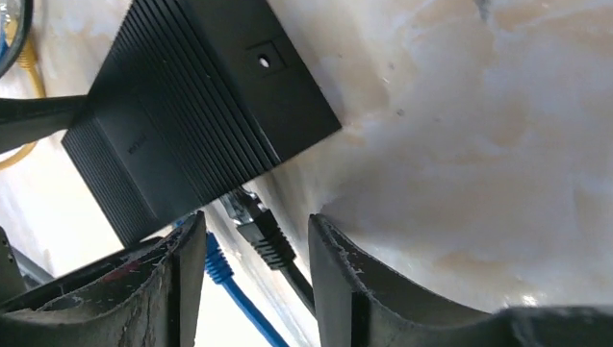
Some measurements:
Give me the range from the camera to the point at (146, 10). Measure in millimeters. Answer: Roughly 116 millimeters from the viewpoint.
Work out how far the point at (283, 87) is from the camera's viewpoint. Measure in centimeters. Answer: About 11.7 centimeters.
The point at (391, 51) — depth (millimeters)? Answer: About 108 millimeters from the camera.
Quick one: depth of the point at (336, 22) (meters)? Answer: Roughly 0.114 meters from the viewpoint.
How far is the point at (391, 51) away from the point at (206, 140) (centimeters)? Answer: approx 6.0 centimeters
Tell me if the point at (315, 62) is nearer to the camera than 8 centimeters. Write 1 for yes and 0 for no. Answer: 0
